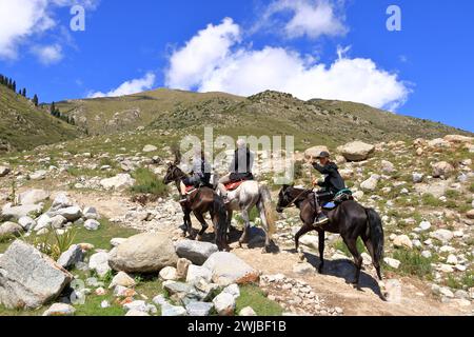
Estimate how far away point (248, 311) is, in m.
6.484
